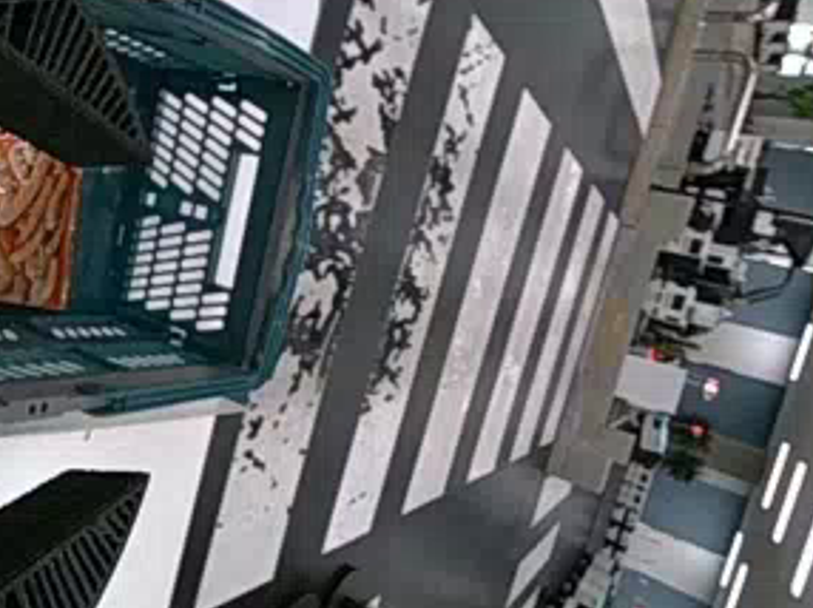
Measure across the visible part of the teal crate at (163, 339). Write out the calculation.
Real span: about 22.6 cm
Edges: (6, 421), (271, 31)
Span in the image = sqrt((271 - 6)^2 + (421 - 31)^2) = 472 px
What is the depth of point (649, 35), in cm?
481.5
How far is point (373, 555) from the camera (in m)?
3.053
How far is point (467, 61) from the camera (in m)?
2.430
